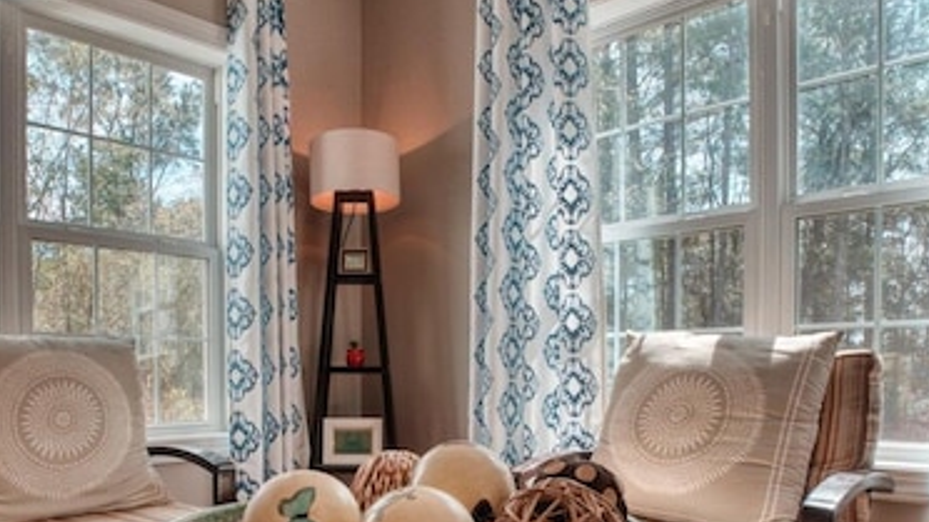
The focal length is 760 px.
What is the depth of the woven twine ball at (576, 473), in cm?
60.3
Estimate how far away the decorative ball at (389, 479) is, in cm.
67.7
